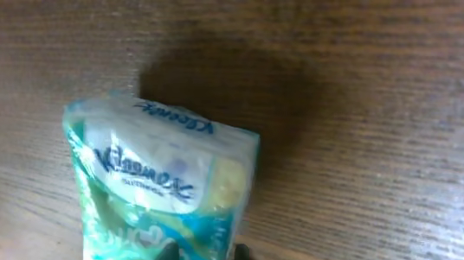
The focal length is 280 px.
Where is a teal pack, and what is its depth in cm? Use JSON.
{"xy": [164, 162], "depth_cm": 7.1}
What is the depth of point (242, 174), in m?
0.07
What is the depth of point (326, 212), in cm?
8.8
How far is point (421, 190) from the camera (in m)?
0.07
